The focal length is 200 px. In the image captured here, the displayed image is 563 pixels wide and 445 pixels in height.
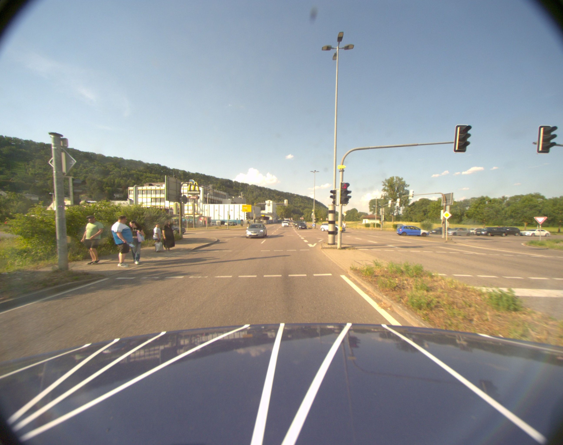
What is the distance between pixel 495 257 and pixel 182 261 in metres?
15.8

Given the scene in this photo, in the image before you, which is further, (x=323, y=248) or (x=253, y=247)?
(x=253, y=247)

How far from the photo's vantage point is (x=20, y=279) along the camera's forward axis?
18.1 ft

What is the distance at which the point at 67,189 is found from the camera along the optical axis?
5773 mm

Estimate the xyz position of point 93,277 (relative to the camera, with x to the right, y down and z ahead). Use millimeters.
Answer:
(-5903, 1633, 6156)

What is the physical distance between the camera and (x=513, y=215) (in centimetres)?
5010

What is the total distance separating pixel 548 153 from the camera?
979cm

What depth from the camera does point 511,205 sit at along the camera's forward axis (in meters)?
51.8

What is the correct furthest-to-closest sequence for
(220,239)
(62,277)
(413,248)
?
(220,239), (413,248), (62,277)

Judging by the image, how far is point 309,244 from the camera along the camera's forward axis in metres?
14.0

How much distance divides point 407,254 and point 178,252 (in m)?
12.3

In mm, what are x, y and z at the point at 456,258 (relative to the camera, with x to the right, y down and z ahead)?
(8178, 1614, 9322)

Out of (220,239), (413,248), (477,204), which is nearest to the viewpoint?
(413,248)

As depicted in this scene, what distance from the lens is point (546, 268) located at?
314 inches

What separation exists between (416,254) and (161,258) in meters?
13.0

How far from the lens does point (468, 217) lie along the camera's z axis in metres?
51.2

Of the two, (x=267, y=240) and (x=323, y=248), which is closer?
(x=323, y=248)

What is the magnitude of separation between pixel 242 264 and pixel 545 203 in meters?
83.9

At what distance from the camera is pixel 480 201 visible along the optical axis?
49.0 m

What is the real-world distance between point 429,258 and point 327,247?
4760 mm

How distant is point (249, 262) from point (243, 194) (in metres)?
24.9

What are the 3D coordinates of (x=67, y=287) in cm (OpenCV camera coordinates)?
(-540, 157, 495)

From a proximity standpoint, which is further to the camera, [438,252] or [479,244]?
[479,244]
